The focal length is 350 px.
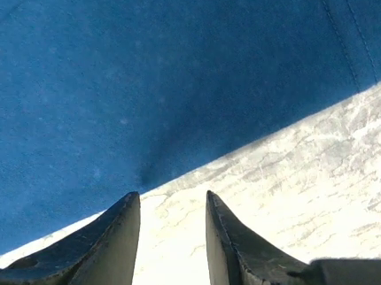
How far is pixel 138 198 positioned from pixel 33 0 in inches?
3.35

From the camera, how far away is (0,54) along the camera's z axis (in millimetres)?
123

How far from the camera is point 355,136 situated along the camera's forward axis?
0.523ft

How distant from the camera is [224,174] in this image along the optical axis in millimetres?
166

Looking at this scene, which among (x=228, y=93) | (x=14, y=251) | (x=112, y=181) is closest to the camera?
(x=228, y=93)

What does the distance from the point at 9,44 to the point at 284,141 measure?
0.117 meters

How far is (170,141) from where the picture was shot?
0.493 feet

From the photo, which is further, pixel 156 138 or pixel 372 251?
pixel 372 251

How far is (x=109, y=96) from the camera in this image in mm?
136

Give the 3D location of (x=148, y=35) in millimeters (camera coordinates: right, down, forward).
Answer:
(-15, -37, 123)

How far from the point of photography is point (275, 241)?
201 mm

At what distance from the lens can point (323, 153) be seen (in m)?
0.164

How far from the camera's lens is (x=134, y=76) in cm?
13.1

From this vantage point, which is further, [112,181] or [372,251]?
[372,251]

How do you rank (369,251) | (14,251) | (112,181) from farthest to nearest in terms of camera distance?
(369,251)
(14,251)
(112,181)

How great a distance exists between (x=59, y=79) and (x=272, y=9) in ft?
0.264

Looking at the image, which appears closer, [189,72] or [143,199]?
[189,72]

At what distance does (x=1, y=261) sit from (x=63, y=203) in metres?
0.064

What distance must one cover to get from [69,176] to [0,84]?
0.050 meters

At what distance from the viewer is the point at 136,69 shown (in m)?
0.130

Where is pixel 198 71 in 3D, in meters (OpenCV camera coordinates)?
(0.003, -0.027, 0.132)

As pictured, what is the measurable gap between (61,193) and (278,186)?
0.348ft

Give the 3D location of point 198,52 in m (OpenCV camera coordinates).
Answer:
(0.003, -0.032, 0.128)
